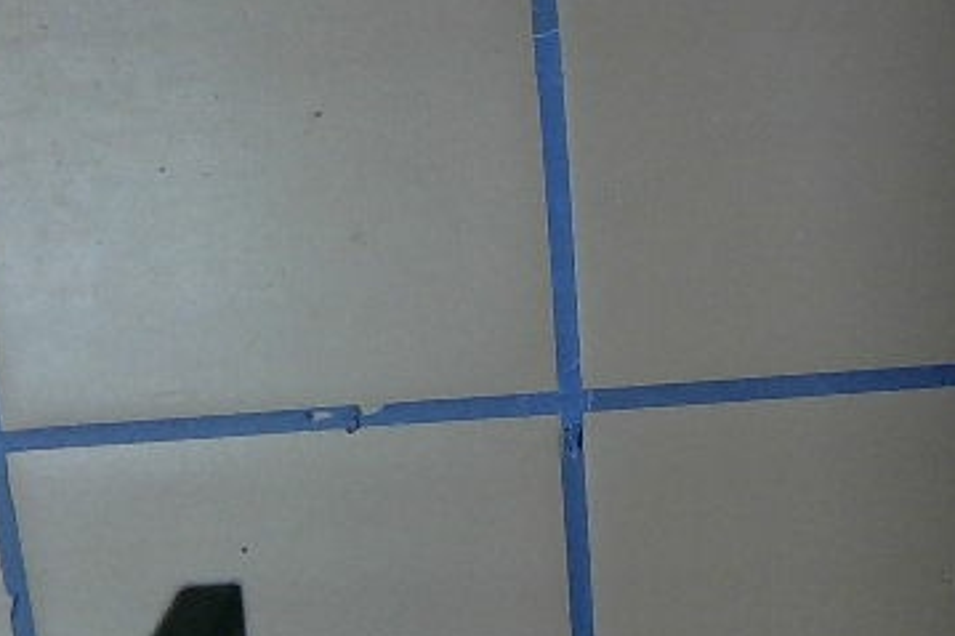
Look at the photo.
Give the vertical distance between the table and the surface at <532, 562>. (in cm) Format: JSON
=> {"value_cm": 0}
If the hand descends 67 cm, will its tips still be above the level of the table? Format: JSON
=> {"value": false}
